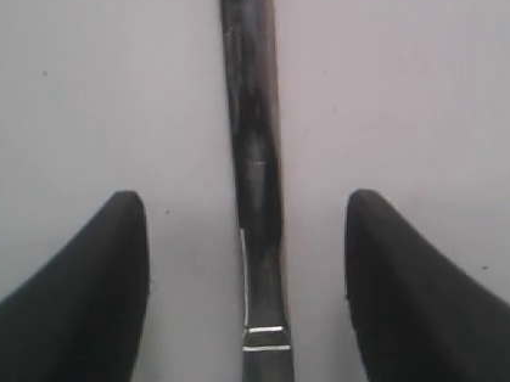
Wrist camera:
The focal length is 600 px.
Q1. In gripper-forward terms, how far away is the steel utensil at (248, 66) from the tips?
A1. 30 mm

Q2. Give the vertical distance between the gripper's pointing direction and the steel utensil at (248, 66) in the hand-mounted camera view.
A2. up: 34 mm

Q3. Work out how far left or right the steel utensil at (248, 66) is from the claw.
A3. right: 3 mm

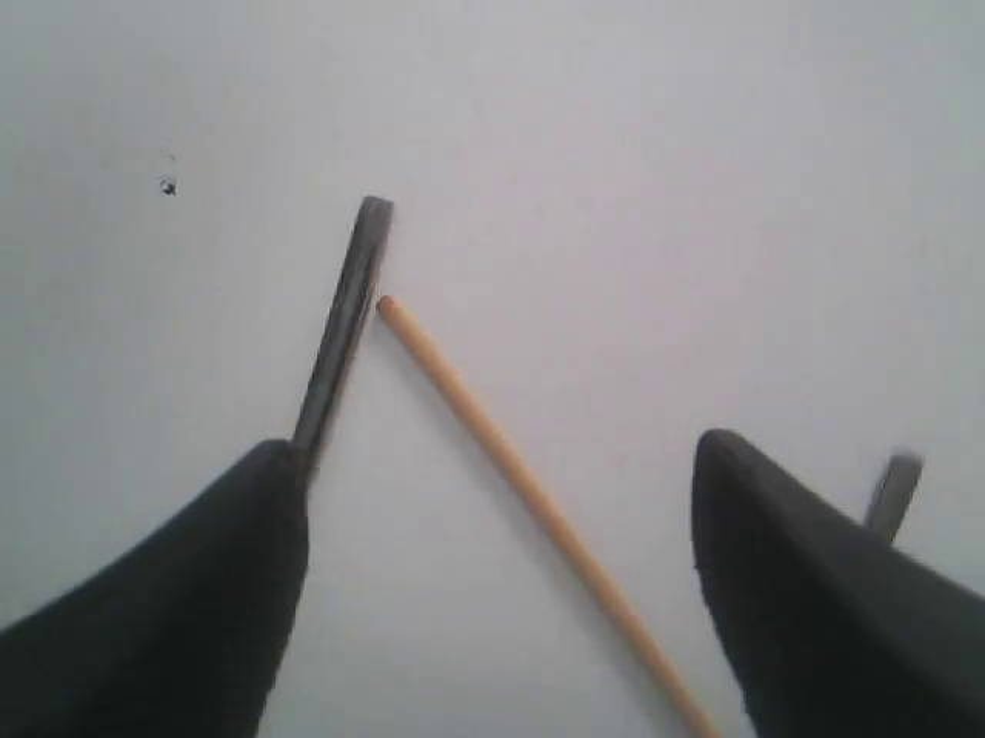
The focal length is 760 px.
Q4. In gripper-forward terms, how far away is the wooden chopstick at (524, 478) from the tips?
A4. 116 mm

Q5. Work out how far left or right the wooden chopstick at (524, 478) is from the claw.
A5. right: 13 mm

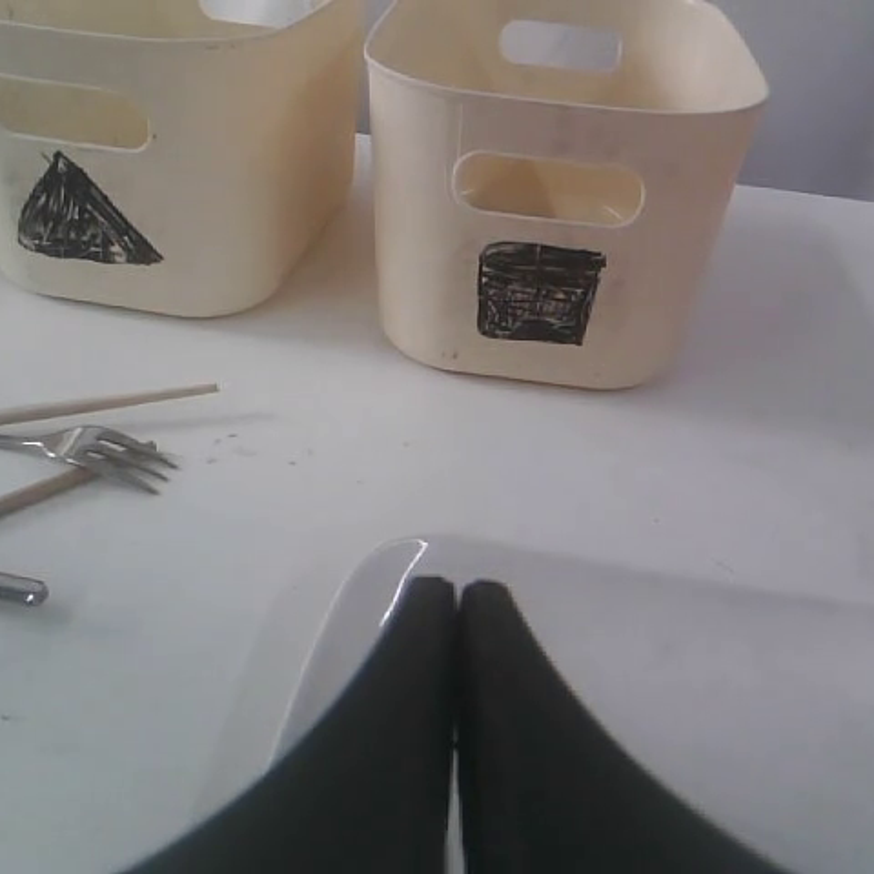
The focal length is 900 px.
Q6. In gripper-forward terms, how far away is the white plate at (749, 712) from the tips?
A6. 150 mm

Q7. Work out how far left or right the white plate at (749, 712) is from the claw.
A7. right: 103 mm

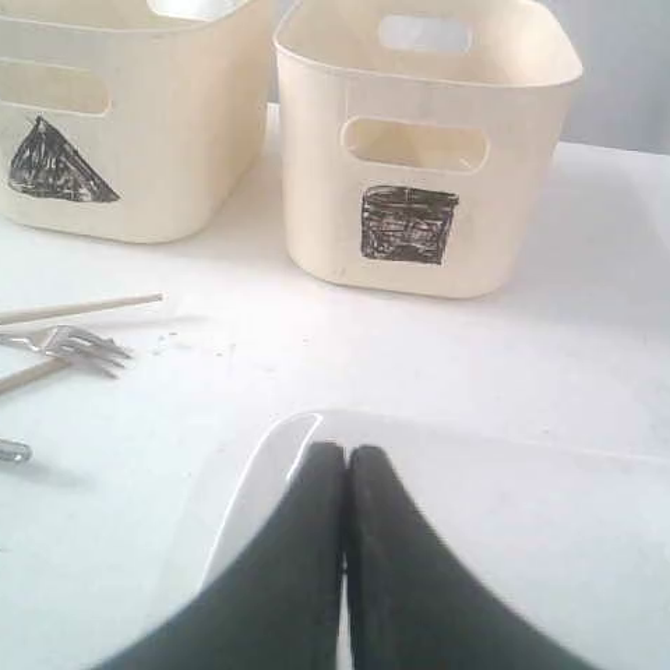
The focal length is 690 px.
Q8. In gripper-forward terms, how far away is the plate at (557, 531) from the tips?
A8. 158 mm

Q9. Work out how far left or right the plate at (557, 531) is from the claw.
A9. right: 99 mm

